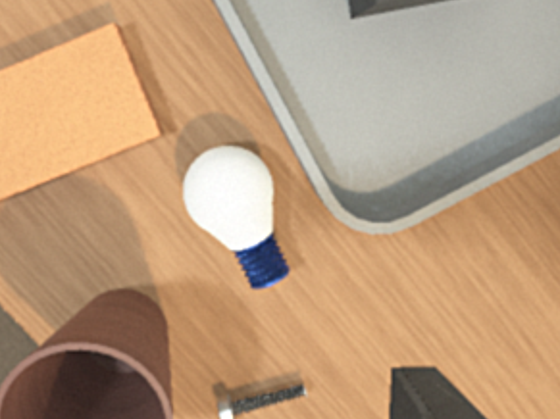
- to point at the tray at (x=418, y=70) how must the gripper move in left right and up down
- 12.3 cm right, 7.5 cm up
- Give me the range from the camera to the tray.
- 34.3 cm
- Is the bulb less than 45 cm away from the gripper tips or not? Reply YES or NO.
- YES
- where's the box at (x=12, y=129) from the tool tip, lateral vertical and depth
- 10.3 cm left, 4.3 cm up, 21.7 cm forward
